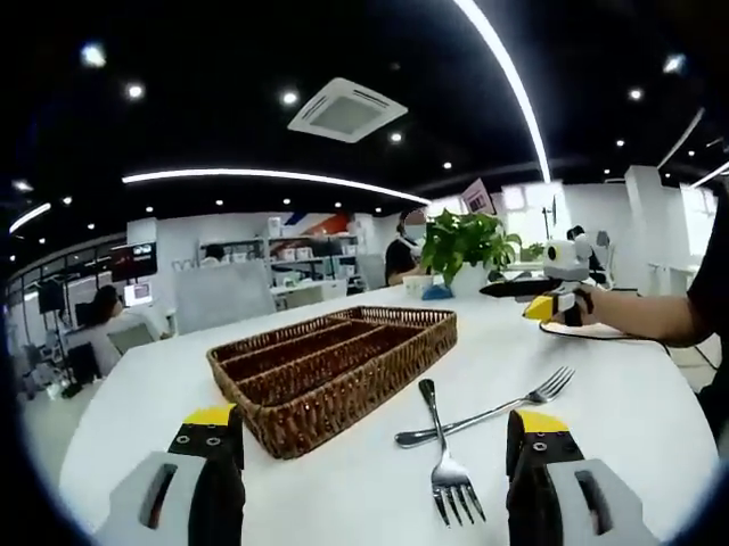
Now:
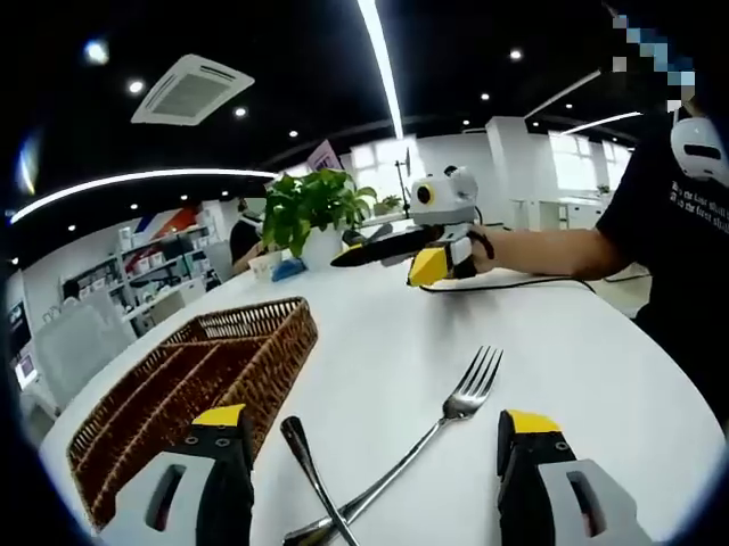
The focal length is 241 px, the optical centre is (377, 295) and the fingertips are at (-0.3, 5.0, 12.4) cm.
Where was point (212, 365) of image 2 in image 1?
[375, 337]
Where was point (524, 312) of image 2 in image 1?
[608, 360]
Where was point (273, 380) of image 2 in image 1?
[423, 355]
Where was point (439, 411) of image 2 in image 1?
[524, 395]
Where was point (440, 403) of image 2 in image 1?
[527, 392]
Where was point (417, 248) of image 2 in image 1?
[538, 293]
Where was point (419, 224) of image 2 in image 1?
[547, 275]
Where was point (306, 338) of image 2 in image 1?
[449, 339]
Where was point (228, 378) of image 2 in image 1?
[386, 347]
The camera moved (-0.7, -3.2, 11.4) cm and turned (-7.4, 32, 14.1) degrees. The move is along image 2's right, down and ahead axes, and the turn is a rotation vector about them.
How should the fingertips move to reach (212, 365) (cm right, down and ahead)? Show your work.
Same point in image 1: (375, 337)
Lens distortion: too large to triangulate
Estimated depth ≈ 20.3 cm
Right of the camera ≈ -17.5 cm
Down from the camera ≈ 7.5 cm
From the fingertips = (right, down, depth) - fingertips = (-17.5, 7.5, 20.3) - (-0.3, 5.0, 12.4) = (-17.2, 2.5, 7.9) cm
Between the fingers? no
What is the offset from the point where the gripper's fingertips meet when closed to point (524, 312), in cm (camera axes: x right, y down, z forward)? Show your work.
Same point in image 1: (608, 360)
Lens distortion: too large to triangulate
Estimated depth ≈ 24.7 cm
Right of the camera ≈ 17.4 cm
Down from the camera ≈ 2.0 cm
From the fingertips = (right, down, depth) - fingertips = (17.4, 2.0, 24.7) - (-0.3, 5.0, 12.4) = (17.7, -3.0, 12.3) cm
Between the fingers? no
